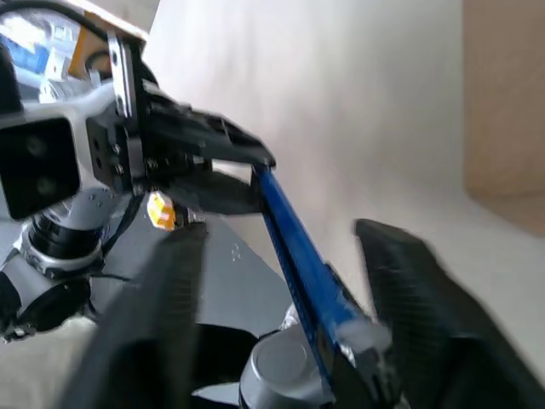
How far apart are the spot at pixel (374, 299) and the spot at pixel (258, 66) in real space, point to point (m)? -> The straight-line distance between the spot at pixel (374, 299) and the spot at pixel (258, 66) is 0.309 m.
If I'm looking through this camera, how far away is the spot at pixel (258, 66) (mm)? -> The camera is separated from the spot at pixel (258, 66) by 344 mm.
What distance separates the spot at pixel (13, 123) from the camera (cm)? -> The spot at pixel (13, 123) lies at roughly 14.2 cm from the camera.
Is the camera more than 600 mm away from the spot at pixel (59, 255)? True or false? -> false
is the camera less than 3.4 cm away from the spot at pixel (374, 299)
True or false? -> false
